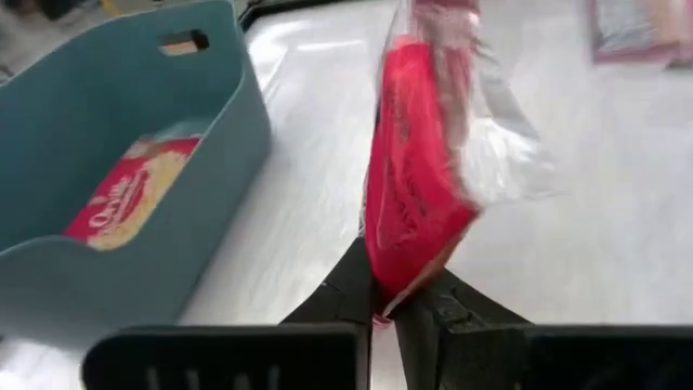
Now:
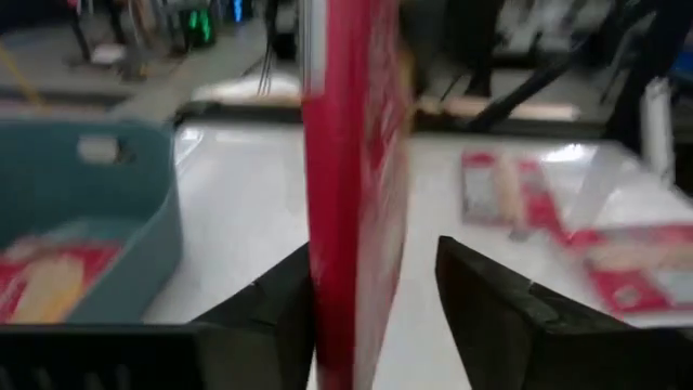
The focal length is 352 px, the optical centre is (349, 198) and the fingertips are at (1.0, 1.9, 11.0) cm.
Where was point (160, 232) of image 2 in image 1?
[241, 109]
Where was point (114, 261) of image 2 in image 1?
[199, 141]
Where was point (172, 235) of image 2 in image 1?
[256, 115]
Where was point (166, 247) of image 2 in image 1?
[252, 127]
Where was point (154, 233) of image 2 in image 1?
[233, 110]
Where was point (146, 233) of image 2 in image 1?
[225, 111]
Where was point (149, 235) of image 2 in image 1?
[229, 112]
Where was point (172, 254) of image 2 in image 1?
[261, 135]
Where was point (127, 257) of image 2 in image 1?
[210, 136]
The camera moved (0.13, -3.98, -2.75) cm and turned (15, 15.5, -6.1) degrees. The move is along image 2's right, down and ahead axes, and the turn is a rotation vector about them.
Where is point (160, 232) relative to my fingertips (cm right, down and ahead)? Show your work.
Match in image 1: (241, 109)
Lens distortion: small
Without the rotation = (241, 109) rotated by (-15, -15.5, 6.1) degrees = (137, 181)
Parallax in y = 181 - 232 = -51 px
Pixels from centre = 181 - 198 = -17 px
Depth = (focal length * move down - pixels from centre * move ahead) / parallax = (352 * (-3.98) - (-17) * (-2.75)) / (-51) = (-1400.96 - 46.75) / (-51) = -1447.71 / (-51) = 28.4 cm
Right of the camera ~ -15.4 cm
Down from the camera ~ 2.7 cm
From the fingertips = (right, down, depth) - fingertips = (-15.4, 2.7, 28.4) - (1.0, 1.9, 11.0) = (-16.4, 0.8, 17.4) cm
Would the fingertips close on that exact spot? no
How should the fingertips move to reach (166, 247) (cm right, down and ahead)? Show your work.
Match in image 1: (252, 127)
Lens distortion: small
Without the rotation = (252, 127) rotated by (-15, -15.5, 6.1) degrees = (146, 201)
Parallax in y = 201 - 247 = -46 px
Pixels from centre = 201 - 198 = 3 px
Depth = (focal length * move down - pixels from centre * move ahead) / parallax = (352 * (-3.98) - 3 * (-2.75)) / (-46) = (-1400.96 - (-8.25)) / (-46) = -1392.71 / (-46) = 30.3 cm
Right of the camera ~ -16.0 cm
Down from the camera ~ 4.2 cm
From the fingertips = (right, down, depth) - fingertips = (-16.0, 4.2, 30.3) - (1.0, 1.9, 11.0) = (-17.0, 2.3, 19.3) cm
Would the fingertips close on that exact spot? no
